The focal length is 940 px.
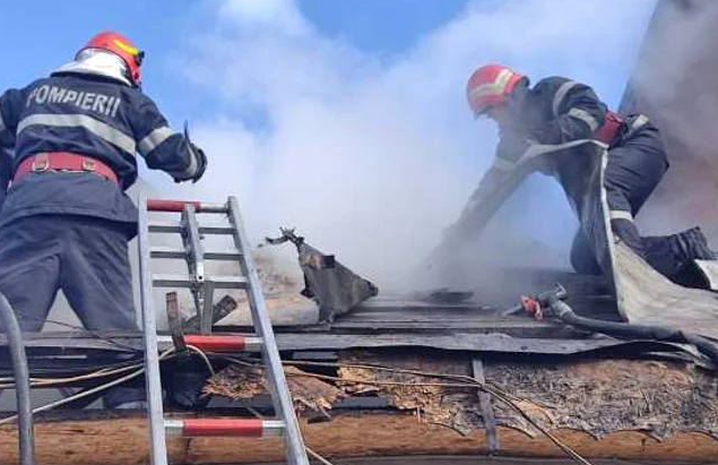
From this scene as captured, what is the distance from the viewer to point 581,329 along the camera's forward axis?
11.8 feet

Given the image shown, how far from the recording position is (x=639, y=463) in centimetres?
341

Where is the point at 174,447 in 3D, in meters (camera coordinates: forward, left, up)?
(3.05, 0.60, -0.70)

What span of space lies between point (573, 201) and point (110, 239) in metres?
2.32

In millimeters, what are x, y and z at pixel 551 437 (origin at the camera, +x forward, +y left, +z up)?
(3006, -616, -656)

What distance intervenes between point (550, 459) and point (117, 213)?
81.5 inches

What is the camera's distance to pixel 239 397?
294 centimetres

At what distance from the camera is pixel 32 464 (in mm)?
2386

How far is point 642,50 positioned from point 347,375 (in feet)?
18.3

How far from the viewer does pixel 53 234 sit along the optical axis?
394 cm

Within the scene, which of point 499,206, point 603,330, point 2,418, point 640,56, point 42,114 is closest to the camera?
point 2,418

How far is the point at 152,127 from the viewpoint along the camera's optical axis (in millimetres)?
4330

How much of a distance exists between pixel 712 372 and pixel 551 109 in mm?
3204

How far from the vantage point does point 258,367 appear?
2959 millimetres

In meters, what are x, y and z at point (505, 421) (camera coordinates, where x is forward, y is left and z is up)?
(3.04, -0.48, -0.61)

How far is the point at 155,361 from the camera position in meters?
2.60

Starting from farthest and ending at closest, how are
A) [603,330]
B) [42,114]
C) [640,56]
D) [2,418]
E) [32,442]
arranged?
1. [640,56]
2. [42,114]
3. [603,330]
4. [2,418]
5. [32,442]

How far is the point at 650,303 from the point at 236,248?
189 centimetres

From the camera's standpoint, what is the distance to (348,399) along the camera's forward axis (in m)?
3.18

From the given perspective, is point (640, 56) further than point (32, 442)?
Yes

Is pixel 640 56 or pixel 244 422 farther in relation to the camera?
pixel 640 56

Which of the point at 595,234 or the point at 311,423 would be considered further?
the point at 595,234

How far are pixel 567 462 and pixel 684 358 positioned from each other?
58cm
